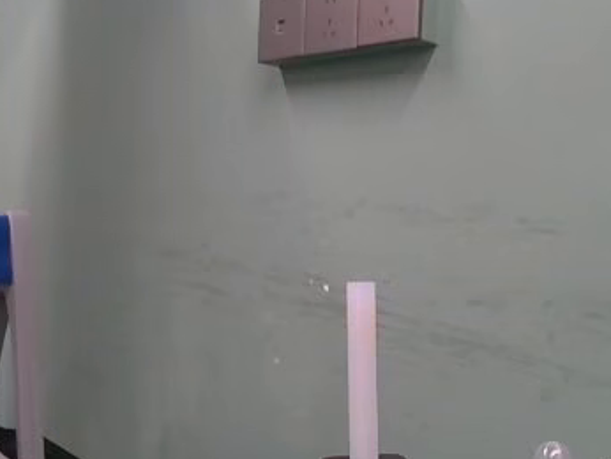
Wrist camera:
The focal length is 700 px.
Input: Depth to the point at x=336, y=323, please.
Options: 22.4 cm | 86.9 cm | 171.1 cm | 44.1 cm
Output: 86.9 cm
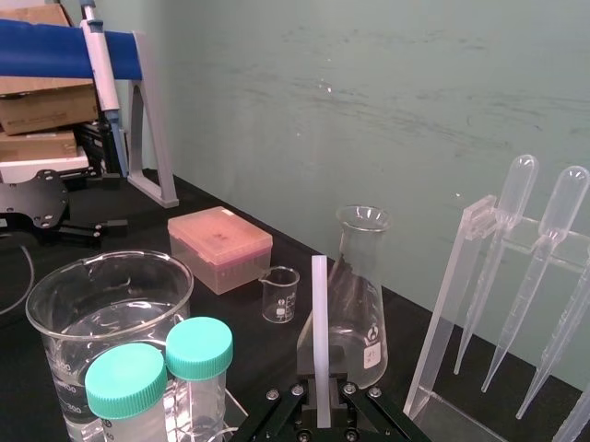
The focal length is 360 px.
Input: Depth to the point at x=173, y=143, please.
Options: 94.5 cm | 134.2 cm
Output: 134.2 cm
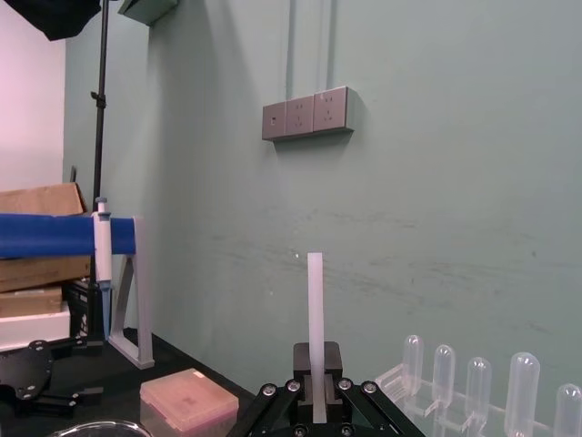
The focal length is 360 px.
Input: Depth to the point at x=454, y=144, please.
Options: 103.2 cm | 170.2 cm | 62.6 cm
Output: 62.6 cm
